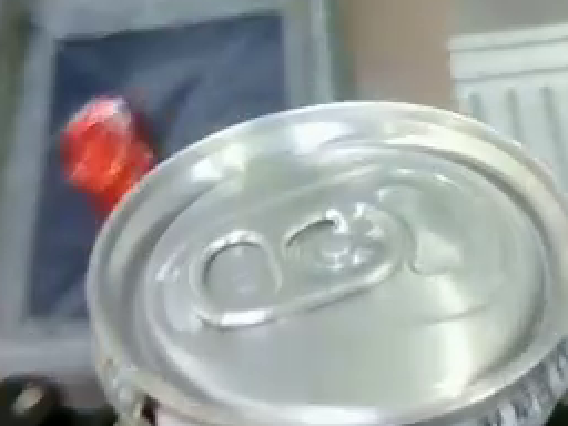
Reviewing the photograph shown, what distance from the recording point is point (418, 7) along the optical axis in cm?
52.4

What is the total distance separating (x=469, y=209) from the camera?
10.6 cm

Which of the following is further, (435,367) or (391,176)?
(391,176)

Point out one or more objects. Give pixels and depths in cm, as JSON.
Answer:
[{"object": "black can", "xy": [340, 296], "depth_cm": 9.9}]

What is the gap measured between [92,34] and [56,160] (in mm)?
101

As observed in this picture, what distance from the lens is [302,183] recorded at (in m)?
0.11

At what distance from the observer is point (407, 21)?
52.1cm

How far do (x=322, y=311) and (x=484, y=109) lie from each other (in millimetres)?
581

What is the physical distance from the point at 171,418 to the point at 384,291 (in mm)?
30

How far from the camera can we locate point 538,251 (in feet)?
0.33

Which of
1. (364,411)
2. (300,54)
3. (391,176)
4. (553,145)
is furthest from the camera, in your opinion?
(553,145)

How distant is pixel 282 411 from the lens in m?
0.09

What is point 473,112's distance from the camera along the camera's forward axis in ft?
2.13

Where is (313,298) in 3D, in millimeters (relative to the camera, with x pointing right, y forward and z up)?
(4, 99, -11)

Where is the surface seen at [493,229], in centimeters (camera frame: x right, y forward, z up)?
(2.7, 10.3, -0.3)

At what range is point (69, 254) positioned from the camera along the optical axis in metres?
0.47

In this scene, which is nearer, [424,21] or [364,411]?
[364,411]

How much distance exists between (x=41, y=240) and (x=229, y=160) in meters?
0.39
